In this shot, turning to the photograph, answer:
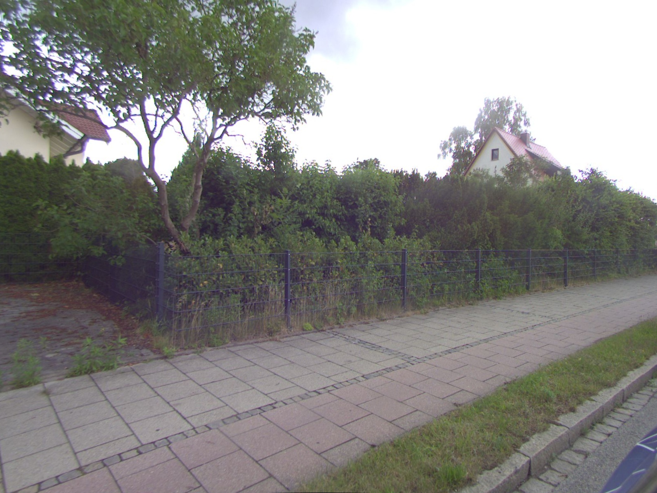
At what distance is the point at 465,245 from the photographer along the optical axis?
8865 mm

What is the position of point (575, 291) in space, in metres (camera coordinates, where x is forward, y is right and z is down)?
(10.55, 6.33, 1.12)

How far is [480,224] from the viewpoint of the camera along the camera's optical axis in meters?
10.0

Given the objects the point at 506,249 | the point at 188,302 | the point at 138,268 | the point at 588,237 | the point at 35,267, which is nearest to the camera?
the point at 188,302

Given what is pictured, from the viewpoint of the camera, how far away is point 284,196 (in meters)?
6.98

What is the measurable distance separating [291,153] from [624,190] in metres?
14.7

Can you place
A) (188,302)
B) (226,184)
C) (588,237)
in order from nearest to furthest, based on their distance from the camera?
(188,302), (226,184), (588,237)

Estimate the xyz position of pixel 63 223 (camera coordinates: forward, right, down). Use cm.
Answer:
(552, -363, -30)

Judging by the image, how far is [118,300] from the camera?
257 inches

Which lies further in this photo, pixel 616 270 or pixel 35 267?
pixel 616 270

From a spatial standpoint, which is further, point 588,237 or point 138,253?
point 588,237

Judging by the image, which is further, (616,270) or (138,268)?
(616,270)

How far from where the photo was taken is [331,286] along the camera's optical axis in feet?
22.2

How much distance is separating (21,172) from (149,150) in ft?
18.0

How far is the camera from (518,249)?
11.3m

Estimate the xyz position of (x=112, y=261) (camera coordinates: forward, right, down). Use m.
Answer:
(5.93, -3.17, 0.21)

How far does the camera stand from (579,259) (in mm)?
13601

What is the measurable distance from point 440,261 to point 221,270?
200 inches

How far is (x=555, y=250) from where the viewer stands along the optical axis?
13.3m

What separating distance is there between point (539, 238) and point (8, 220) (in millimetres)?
12802

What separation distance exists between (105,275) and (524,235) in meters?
10.2

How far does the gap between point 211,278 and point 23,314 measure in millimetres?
3011

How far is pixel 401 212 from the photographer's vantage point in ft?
31.8
